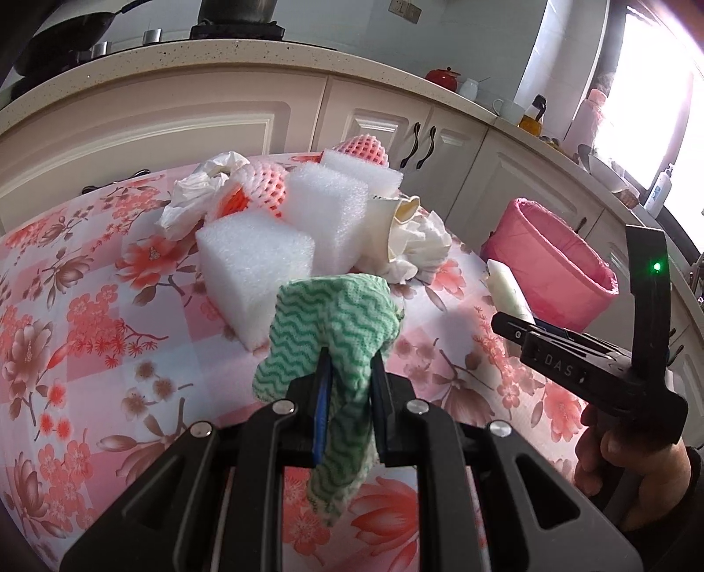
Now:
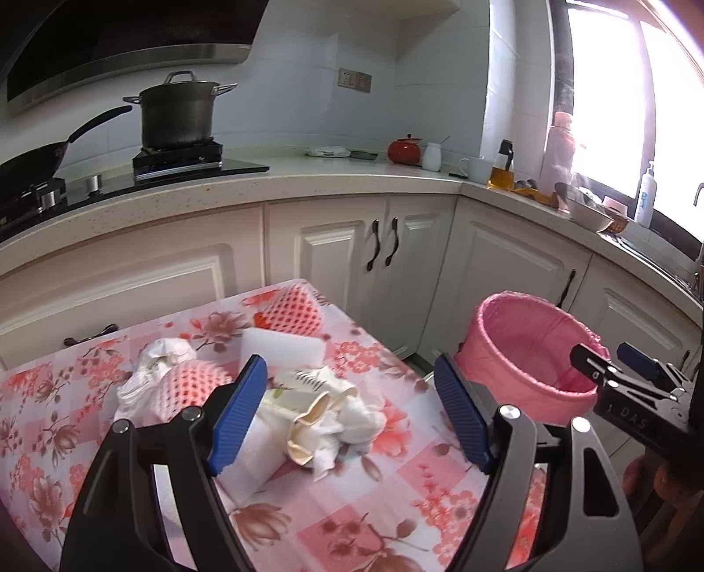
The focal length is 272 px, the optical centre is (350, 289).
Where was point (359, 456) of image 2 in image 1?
[423, 285]
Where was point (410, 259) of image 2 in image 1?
[437, 170]
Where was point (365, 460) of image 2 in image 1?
[429, 290]
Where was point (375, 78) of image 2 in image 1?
[423, 14]
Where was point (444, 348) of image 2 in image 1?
hidden
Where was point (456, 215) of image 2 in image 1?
[484, 144]
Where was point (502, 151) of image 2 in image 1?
[535, 103]
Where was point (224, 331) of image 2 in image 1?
hidden
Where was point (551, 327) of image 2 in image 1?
[566, 246]
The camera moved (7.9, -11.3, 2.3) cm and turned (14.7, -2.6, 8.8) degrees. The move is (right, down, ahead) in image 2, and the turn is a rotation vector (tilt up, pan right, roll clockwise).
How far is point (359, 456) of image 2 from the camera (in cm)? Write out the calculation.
Same point in image 1: (423, 285)
Lens distortion: too large to triangulate
Depth ~ 23.1 cm
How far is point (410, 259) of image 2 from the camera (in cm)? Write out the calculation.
Same point in image 1: (437, 170)
Lens distortion: too large to triangulate
Depth ~ 75.4 cm
